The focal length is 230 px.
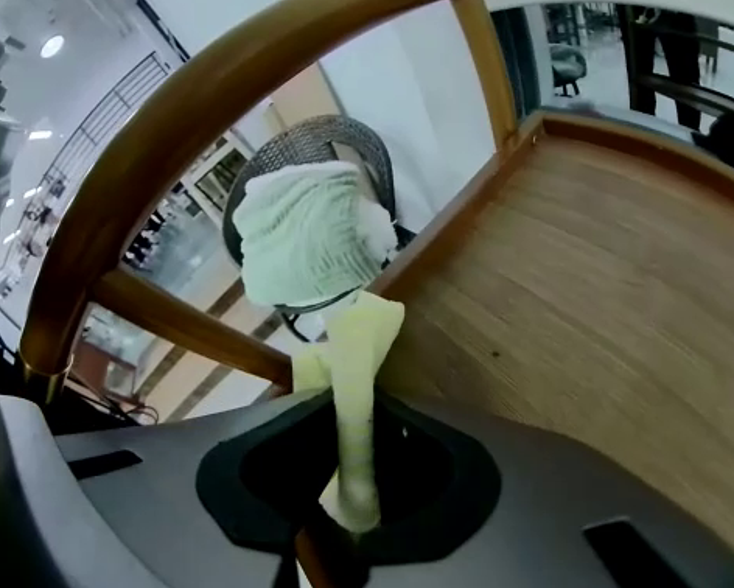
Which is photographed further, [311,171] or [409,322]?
[311,171]

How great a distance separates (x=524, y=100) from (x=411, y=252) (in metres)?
0.804

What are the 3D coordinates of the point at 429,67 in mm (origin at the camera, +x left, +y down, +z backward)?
(-135, -450, -347)

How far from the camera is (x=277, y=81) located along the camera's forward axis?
0.197 feet

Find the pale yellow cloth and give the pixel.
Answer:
[358, 392]

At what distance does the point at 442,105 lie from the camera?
411mm

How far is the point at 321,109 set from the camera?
0.678 m

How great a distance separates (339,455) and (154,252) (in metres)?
3.173

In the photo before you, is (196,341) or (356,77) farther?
(356,77)

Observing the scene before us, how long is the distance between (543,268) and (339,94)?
0.770 m

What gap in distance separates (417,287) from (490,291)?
0.127ft

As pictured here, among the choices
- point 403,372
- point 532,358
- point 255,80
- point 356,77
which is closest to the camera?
point 255,80

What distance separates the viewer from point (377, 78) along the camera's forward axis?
0.418 meters

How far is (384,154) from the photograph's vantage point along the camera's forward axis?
1.645 feet

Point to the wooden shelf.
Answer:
(624, 330)

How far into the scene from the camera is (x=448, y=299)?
0.120 meters

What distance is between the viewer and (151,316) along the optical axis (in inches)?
2.98

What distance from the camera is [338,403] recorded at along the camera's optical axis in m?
0.096

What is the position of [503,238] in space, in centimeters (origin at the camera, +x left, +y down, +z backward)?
(-7.7, -3.0, -12.1)
